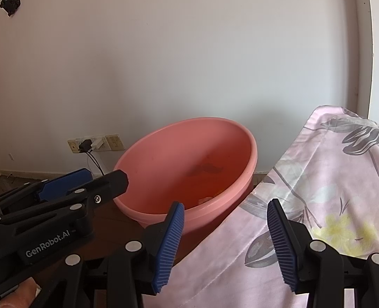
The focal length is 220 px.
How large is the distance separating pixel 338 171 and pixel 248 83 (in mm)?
487

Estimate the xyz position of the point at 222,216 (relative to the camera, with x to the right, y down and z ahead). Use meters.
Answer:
(0.037, 0.072, 0.238)

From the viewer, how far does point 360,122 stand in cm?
27.5

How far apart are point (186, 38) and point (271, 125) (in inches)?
16.47

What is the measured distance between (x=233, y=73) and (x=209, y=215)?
546mm

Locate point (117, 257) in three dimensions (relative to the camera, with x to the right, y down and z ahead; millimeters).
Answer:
(-29, 40, 73)

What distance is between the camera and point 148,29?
0.634 meters

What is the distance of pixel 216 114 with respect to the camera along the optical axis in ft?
2.504

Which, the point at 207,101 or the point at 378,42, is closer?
the point at 378,42

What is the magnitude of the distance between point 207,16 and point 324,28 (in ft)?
1.171

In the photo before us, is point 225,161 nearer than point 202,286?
No

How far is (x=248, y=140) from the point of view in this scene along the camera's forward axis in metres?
0.302

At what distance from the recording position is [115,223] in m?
1.015

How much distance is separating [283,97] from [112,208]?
984 millimetres

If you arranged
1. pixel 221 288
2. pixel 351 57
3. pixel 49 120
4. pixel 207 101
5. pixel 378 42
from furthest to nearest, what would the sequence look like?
1. pixel 49 120
2. pixel 207 101
3. pixel 351 57
4. pixel 378 42
5. pixel 221 288

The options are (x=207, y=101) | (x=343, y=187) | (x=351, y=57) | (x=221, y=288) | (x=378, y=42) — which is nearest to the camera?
(x=221, y=288)

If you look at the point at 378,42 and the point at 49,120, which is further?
the point at 49,120

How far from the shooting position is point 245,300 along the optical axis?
0.505ft

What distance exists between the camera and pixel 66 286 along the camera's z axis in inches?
2.20

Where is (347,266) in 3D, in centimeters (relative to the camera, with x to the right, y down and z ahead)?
(5.8, 4.4, 5.7)

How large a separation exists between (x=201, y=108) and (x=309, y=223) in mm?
628

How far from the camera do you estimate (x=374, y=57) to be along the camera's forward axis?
363 mm

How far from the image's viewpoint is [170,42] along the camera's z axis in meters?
0.646
